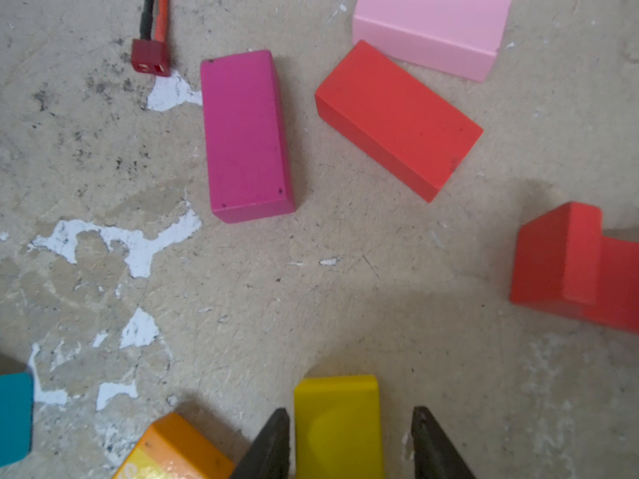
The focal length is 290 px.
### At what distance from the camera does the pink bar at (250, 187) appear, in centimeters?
It's roughly 10.8 centimeters from the lens.

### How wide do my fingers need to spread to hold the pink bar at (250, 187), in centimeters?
Around 3.0 centimeters, I'd say.

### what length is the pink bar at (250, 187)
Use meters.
0.062 meters, roughly.

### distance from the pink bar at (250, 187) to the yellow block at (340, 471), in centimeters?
It comes to 9.4 centimeters.

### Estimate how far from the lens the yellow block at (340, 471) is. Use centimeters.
Around 9.0 centimeters.

